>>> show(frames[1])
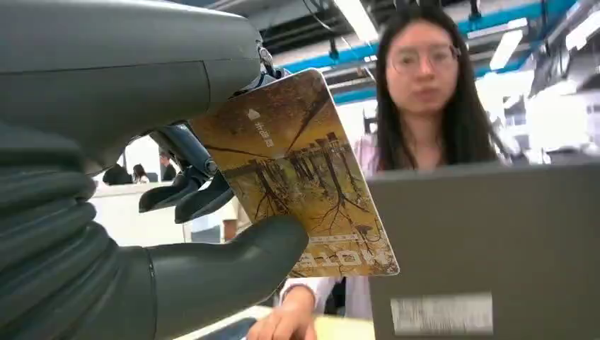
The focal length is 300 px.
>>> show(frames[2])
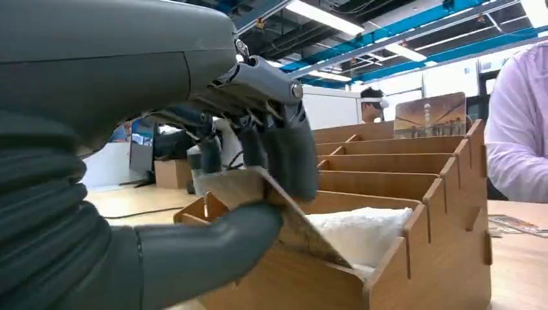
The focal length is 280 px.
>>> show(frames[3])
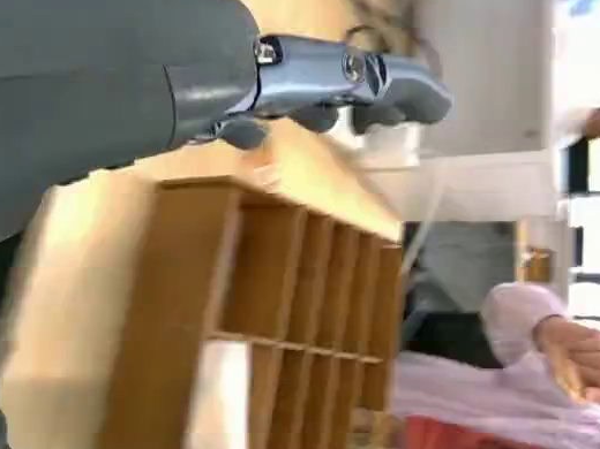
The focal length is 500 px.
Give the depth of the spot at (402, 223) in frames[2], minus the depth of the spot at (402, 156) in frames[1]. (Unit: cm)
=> -49.2 cm
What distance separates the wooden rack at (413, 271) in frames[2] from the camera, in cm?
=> 12.2 cm
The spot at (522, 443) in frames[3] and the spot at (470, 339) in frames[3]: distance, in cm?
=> 28.9 cm
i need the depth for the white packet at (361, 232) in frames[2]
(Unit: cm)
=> 13.5 cm
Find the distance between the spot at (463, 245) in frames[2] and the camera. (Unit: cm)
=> 16.2 cm
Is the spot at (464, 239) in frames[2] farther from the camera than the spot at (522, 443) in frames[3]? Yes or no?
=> no
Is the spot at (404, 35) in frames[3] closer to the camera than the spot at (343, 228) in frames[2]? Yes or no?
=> no
